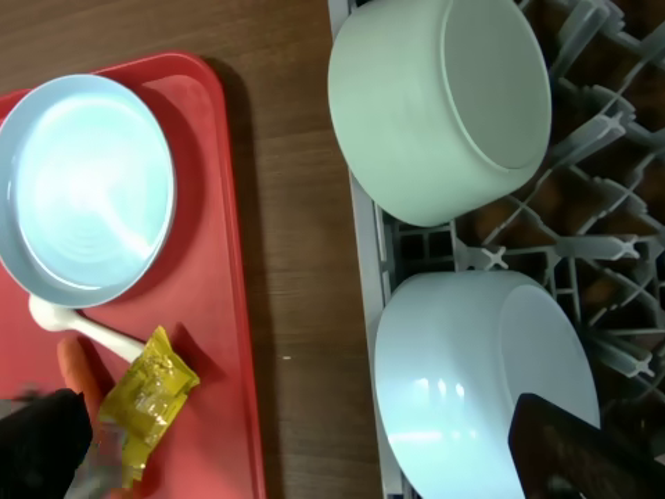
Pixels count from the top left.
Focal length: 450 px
Prompt: Depth reading at the white spoon?
Response: 35.4 cm

Prompt: Give a pixel on the light blue plate, and its distance along the optical axis in centimetres.
Response: 79,186, 35.6 cm

